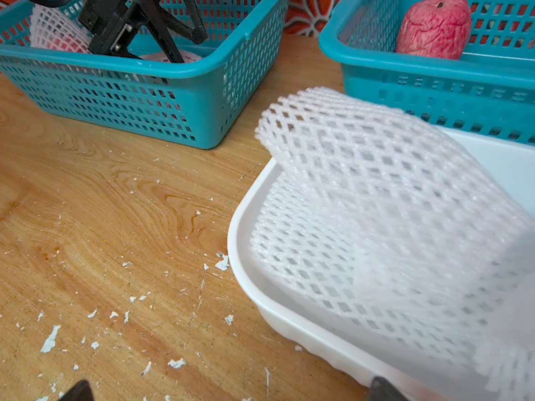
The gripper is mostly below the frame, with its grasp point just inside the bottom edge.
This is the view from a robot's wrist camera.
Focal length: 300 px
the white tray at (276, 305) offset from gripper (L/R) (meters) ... 0.021 right
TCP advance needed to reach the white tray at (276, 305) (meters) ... 0.055
